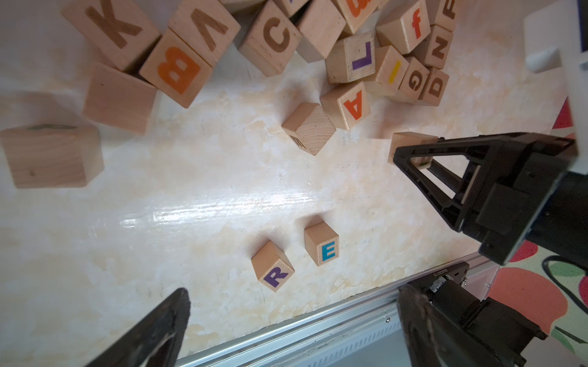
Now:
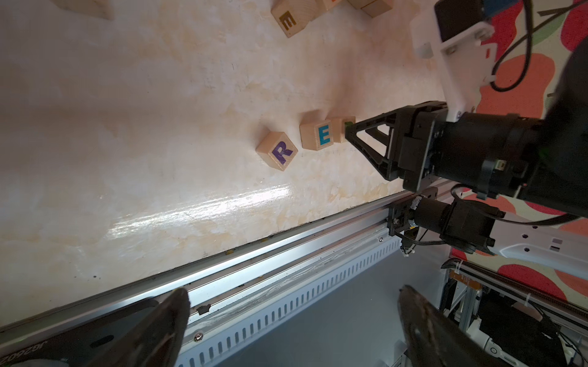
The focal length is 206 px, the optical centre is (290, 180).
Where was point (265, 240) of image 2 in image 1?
[253, 334]
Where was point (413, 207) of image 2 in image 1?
[433, 289]
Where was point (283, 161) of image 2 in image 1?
[276, 284]
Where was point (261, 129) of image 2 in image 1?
[259, 240]
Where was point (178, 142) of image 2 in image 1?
[168, 265]
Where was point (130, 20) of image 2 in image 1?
[120, 166]
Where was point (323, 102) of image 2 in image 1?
[336, 202]
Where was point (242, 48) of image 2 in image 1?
[243, 169]
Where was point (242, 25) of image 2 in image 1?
[246, 146]
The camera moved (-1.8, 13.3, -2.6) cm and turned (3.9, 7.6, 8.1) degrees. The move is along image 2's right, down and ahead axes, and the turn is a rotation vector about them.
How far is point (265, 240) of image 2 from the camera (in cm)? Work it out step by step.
Same point in image 1: (253, 334)
Lens distortion: small, but non-square pixels can throw off triangulation
Estimated depth ≈ 26.6 cm
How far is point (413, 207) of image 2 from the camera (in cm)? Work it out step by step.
Same point in image 1: (433, 289)
Lens distortion: small, but non-square pixels can throw off triangulation
Estimated depth ≈ 44.3 cm
